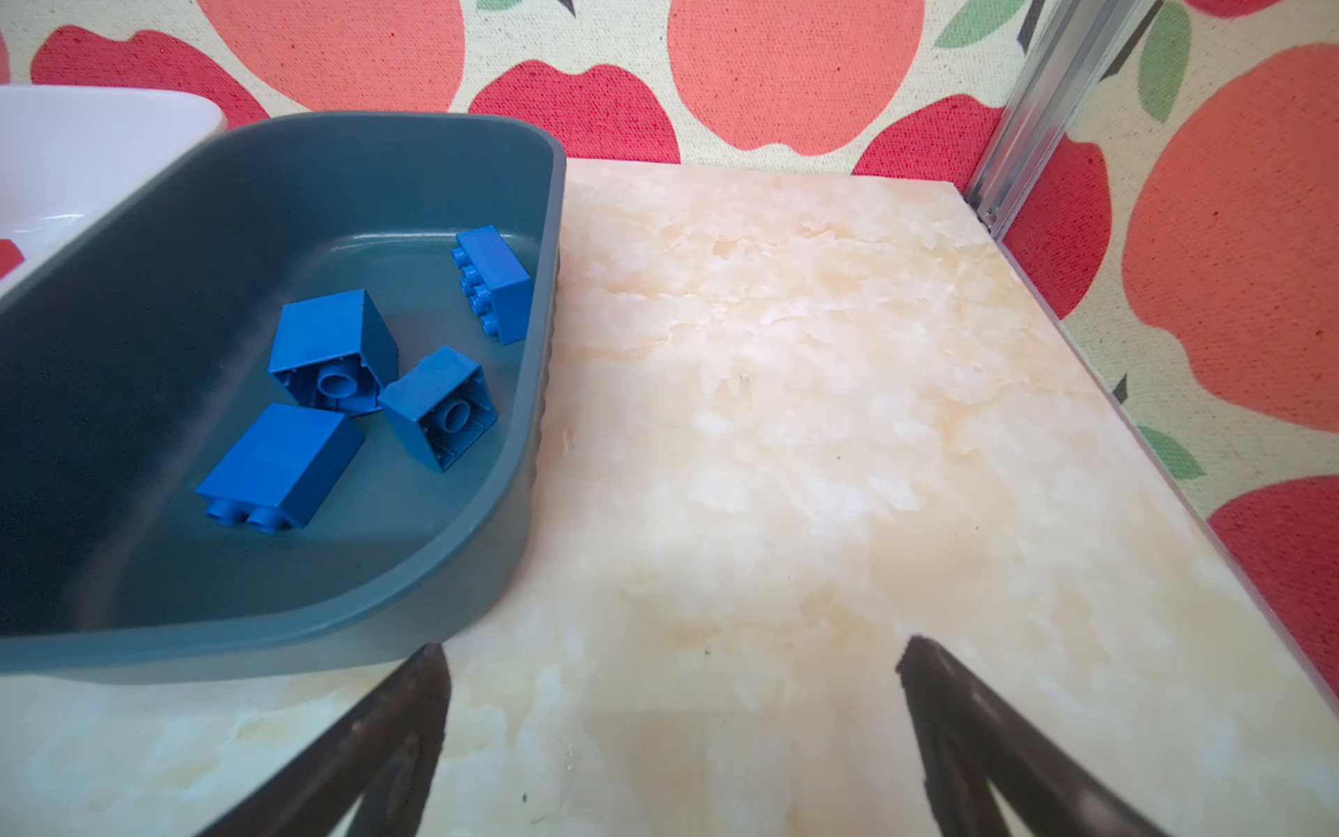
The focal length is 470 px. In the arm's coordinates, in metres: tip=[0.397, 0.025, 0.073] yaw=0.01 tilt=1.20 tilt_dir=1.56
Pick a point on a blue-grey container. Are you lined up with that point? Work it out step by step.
Blue-grey container: at (314, 204)
Going straight down, the gripper lands at: (658, 728)
Gap right in the picture ≈ -0.190 m
Gap up in the picture ≈ 0.216 m
Picture right, in the arm's axes = (cos(yaw), sin(yaw)) = (cos(0.01), sin(0.01)) = (1.000, 0.010)
Picture up, in the arm's axes = (-sin(yaw), cos(yaw)) = (-0.010, 1.000)
Move = gap right × picture right + gap up × picture up = -0.190 × (1.000, 0.010) + 0.216 × (-0.010, 1.000) = (-0.192, 0.214) m
New position = tip + move = (0.397, 0.025) + (-0.192, 0.214) = (0.205, 0.239) m
Length of the move = √((-0.192)² + 0.214²) = 0.288 m
Lined up (within 0.02 m)? 0.288 ≥ 0.02, so no
